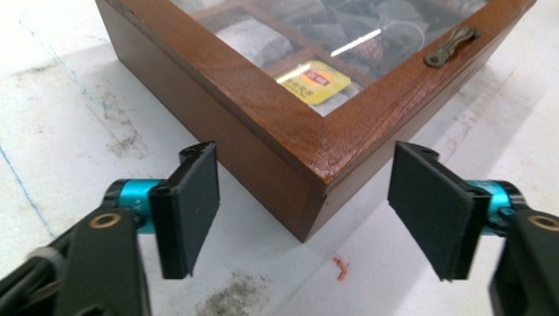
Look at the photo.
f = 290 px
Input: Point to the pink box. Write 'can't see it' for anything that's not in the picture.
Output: can't see it
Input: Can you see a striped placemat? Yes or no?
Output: No.
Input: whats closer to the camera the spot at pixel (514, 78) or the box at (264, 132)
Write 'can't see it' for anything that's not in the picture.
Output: The box at (264, 132).
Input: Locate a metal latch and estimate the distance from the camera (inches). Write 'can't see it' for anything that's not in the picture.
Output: (452, 49), 6.3 inches
